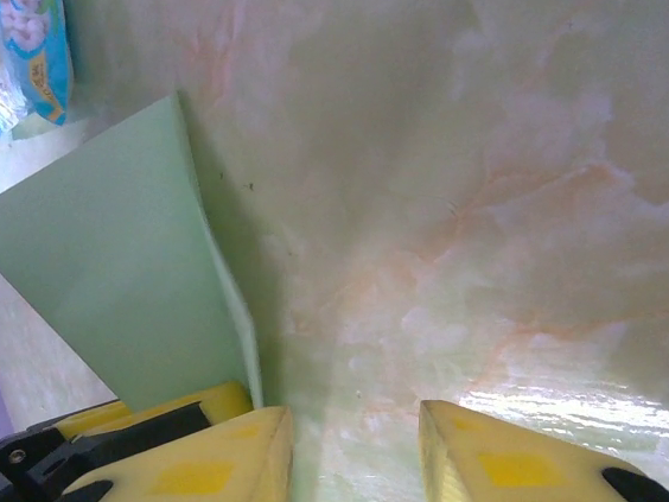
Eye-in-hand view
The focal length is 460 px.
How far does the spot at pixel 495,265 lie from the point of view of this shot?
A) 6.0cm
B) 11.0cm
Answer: B) 11.0cm
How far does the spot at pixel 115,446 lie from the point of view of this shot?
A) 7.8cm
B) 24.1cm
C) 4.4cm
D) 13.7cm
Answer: D) 13.7cm
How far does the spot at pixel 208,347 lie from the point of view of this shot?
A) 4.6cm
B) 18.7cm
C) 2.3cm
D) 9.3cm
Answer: B) 18.7cm
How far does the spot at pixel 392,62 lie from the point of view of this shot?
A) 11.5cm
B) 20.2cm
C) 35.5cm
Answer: A) 11.5cm
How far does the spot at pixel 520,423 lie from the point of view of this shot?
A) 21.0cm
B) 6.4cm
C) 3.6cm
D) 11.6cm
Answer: D) 11.6cm
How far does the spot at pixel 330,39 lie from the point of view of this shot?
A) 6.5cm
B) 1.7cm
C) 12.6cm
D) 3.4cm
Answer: C) 12.6cm
